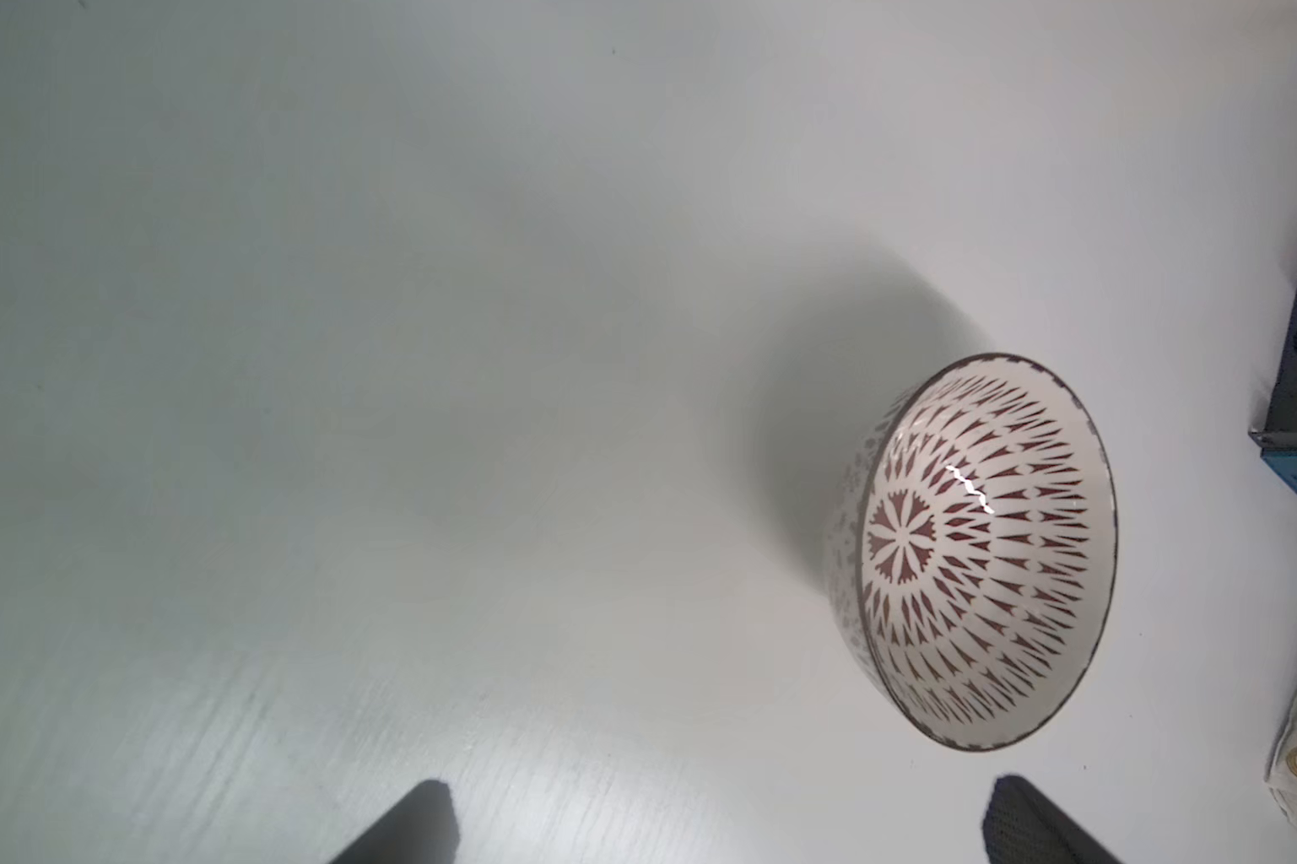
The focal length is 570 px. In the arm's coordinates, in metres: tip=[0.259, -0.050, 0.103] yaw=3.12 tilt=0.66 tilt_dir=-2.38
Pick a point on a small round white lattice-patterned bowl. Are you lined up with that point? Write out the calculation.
Small round white lattice-patterned bowl: pixel (970, 526)
Where the gripper would land if lowered straight down: (576, 647)
Offset right in the image ~ 0.150 m
Offset up in the image ~ 0.030 m
Image right, in the arm's axes = (cos(yaw), sin(yaw)) = (cos(3.12), sin(3.12)) = (-1.000, 0.022)
Image up, in the arm's axes = (-sin(yaw), cos(yaw)) = (-0.022, -1.000)
Move = offset right * image right + offset up * image up = 0.150 * (-1.000, 0.022) + 0.030 * (-0.022, -1.000) = (-0.151, -0.027) m
New position = tip + move = (0.259, -0.050) + (-0.151, -0.027) = (0.108, -0.077) m
Distance to move = sqrt((-0.151)**2 + (-0.027)**2) = 0.153 m
Lined up (within 0.02 m)? 0.153 >= 0.02, so no
